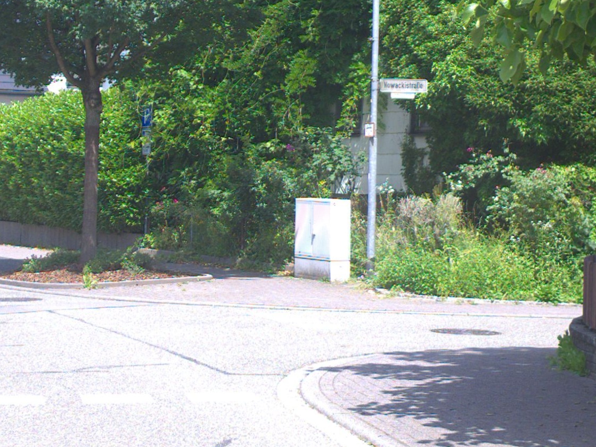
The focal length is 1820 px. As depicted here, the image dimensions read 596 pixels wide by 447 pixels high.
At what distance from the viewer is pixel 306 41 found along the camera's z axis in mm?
31546

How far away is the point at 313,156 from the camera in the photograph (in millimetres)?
27729

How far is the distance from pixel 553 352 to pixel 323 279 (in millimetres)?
9926

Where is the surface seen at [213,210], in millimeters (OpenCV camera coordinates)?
(-1466, -232, 31491)

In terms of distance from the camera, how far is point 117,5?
94.2 feet

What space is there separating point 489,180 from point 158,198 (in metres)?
9.69

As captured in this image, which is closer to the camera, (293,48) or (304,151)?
(304,151)

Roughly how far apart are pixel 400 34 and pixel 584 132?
4612 mm

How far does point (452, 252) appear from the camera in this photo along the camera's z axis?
79.4 feet

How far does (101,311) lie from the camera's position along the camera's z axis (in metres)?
20.7

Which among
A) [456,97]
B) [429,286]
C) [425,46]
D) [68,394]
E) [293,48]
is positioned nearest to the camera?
[68,394]

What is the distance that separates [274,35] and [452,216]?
834 cm

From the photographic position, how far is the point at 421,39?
27.8 m

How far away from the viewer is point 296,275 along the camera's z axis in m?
26.9

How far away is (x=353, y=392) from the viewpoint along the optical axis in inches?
513

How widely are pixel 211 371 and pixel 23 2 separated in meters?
13.5

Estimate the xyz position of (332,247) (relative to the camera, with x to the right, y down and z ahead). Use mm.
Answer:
(487, 338, 26207)

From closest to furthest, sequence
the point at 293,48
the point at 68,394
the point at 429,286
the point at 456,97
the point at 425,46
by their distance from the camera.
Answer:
1. the point at 68,394
2. the point at 429,286
3. the point at 456,97
4. the point at 425,46
5. the point at 293,48

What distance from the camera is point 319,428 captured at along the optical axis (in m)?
11.3

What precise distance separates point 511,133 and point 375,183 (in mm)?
5632

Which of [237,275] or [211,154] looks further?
[211,154]

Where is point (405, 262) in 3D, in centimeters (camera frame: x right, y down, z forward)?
(145, 52, 2455)

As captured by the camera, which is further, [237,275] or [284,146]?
[284,146]
